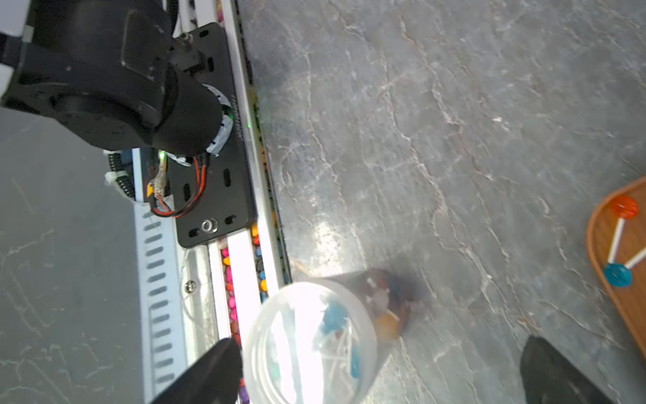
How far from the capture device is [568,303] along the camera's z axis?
19.9 cm

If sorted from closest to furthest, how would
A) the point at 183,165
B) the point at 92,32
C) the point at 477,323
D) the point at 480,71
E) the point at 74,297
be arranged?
the point at 92,32, the point at 477,323, the point at 480,71, the point at 183,165, the point at 74,297

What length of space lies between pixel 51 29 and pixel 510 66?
0.29m

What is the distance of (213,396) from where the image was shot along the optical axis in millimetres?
92

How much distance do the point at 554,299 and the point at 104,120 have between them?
0.30 meters

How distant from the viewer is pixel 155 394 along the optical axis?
11.82 inches

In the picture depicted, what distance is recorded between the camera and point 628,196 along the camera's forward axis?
7.22 inches

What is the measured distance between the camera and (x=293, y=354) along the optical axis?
14.0cm

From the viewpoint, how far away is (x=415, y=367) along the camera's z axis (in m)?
0.23

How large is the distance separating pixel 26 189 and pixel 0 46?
27.9 cm

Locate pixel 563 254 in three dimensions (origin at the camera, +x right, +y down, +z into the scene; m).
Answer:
(0.167, 0.034, 0.203)

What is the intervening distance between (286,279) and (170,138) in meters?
0.14

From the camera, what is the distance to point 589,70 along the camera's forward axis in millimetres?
210

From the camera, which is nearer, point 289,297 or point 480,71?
point 289,297

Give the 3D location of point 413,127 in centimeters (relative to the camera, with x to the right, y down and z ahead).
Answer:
(7.5, -5.8, 25.5)

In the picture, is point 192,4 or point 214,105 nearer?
point 214,105

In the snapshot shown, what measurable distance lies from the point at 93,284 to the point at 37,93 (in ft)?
0.68

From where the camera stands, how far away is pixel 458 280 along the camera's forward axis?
22.7 cm

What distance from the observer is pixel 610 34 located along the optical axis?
8.17 inches

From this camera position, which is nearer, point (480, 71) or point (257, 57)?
point (480, 71)

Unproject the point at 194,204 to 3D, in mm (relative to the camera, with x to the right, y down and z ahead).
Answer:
(-108, 1, 305)

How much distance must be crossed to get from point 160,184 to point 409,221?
22.3 centimetres

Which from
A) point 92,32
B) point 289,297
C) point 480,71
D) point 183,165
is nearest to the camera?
point 289,297
